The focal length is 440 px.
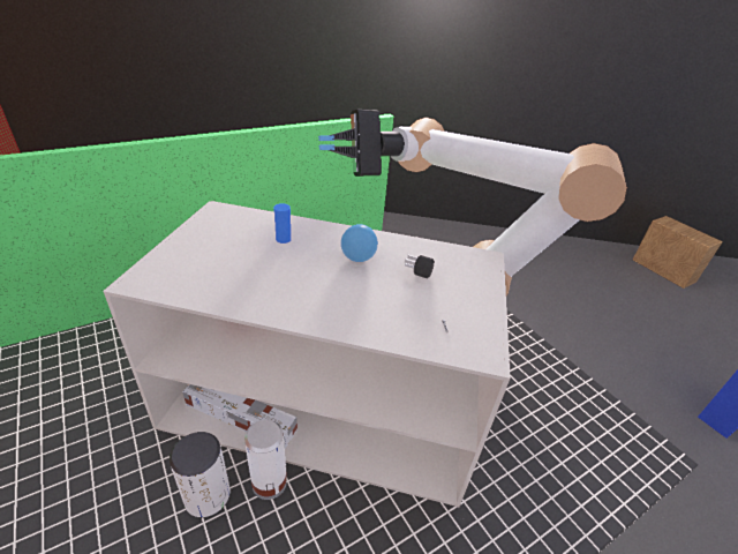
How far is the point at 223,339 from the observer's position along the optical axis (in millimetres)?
722

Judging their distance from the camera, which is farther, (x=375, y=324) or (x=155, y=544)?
(x=155, y=544)

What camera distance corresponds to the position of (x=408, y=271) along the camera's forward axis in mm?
660

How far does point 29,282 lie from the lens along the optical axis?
1.03 m

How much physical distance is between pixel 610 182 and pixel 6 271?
1244mm

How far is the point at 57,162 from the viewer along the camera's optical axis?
3.051 feet

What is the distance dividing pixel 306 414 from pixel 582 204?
1.937 feet

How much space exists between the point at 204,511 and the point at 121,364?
378 mm

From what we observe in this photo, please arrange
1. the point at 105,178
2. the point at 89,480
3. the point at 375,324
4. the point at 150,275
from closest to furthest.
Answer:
1. the point at 375,324
2. the point at 150,275
3. the point at 89,480
4. the point at 105,178

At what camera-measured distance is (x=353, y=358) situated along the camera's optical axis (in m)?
0.71

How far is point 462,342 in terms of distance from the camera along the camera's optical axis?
54.6cm

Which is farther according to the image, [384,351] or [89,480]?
[89,480]

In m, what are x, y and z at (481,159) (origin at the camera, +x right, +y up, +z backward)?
(0.218, 0.227, -0.849)

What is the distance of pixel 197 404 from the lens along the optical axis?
770mm

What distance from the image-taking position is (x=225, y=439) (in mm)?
740

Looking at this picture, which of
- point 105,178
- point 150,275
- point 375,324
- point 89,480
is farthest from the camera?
point 105,178

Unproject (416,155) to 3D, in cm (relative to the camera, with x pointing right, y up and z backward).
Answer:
(10.8, 27.4, -98.6)

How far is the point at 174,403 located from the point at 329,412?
340 mm

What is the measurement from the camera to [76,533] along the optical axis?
0.61 m

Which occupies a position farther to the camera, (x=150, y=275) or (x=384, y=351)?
(x=150, y=275)

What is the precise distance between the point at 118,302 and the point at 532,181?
68.7 cm

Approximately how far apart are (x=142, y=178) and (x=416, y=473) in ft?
2.92

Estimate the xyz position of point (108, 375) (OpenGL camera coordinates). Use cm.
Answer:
(-49.8, -18.9, -83.6)
